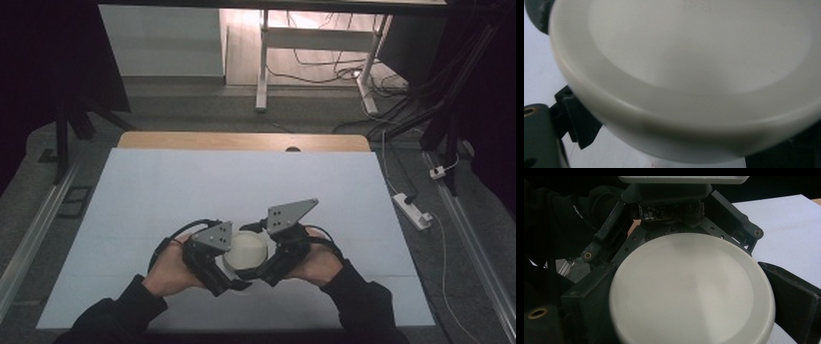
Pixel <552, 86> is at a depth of 21.3 centimetres.
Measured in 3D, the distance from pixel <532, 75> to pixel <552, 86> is 3.7 centimetres.
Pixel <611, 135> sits 18.4 centimetres from the camera.
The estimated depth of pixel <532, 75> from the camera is 21.9 centimetres.
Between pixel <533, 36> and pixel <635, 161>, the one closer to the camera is pixel <635, 161>.
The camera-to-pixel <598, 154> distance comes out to 17.3 centimetres.
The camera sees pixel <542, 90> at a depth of 20.8 centimetres.
